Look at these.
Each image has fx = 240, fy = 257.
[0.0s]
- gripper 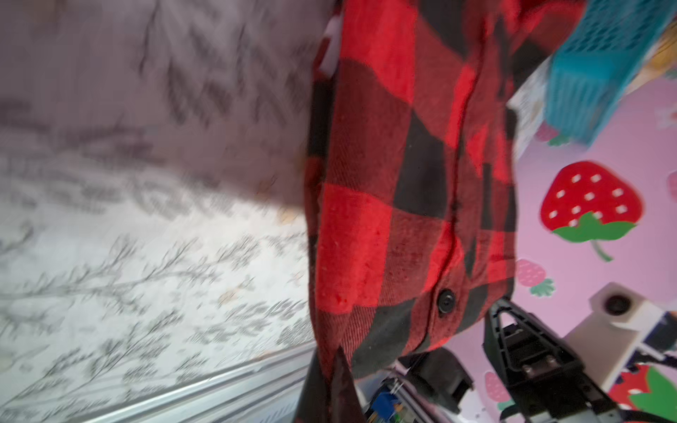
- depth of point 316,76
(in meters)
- It's 0.130m away.
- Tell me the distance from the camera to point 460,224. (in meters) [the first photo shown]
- 0.172m or so.
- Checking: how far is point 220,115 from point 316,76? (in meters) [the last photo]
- The distance is about 0.055m.
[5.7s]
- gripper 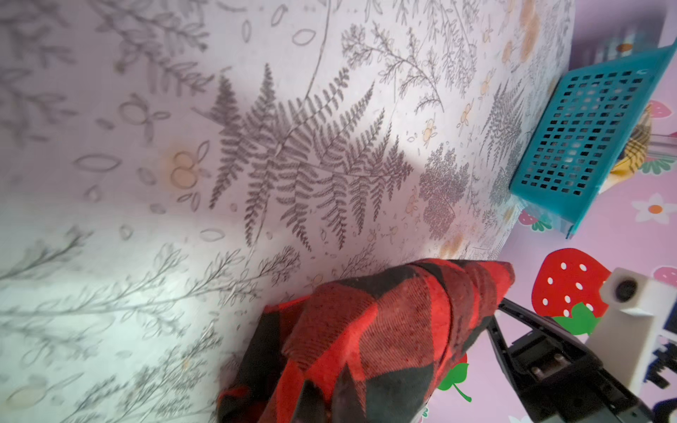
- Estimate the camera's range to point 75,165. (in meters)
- Looks like 0.072m.
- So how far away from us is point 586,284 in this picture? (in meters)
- That's 0.529m.
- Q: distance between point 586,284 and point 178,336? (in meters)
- The distance is about 0.773m.
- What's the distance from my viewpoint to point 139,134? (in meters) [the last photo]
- 0.078m or so.
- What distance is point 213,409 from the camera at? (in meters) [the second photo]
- 0.147m, roughly.
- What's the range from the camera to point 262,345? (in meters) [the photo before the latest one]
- Around 0.226m.
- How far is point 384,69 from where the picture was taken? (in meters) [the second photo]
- Somewhere near 0.136m.
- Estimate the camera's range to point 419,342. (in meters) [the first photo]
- That's 0.162m.
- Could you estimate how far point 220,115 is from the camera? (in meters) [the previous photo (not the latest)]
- Point 220,115 sits about 0.114m away.
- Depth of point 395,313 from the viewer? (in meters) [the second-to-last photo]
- Close to 0.131m.
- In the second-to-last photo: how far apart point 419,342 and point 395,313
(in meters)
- 0.050m
